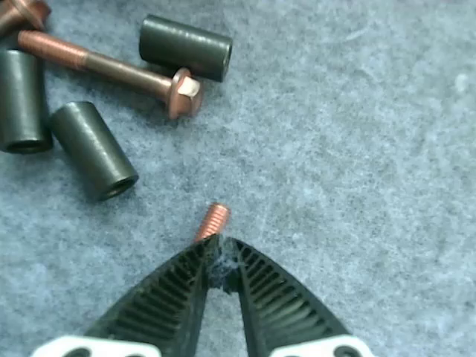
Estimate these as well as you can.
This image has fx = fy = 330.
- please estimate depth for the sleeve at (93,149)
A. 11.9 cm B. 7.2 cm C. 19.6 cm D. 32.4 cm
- A. 11.9 cm
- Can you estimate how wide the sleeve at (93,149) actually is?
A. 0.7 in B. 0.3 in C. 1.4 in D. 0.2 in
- A. 0.7 in
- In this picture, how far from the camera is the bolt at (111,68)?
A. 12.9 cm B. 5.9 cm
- A. 12.9 cm
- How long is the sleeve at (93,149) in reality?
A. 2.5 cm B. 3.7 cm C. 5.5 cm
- B. 3.7 cm
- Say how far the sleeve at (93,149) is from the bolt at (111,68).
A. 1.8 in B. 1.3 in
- B. 1.3 in
